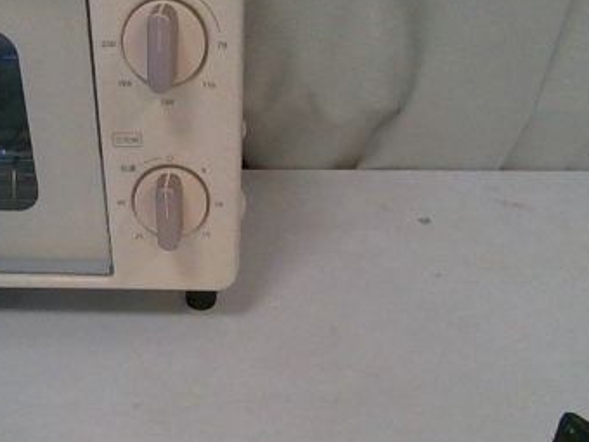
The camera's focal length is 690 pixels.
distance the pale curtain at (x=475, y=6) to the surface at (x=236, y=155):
26 centimeters
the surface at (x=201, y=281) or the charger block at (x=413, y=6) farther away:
not in the image
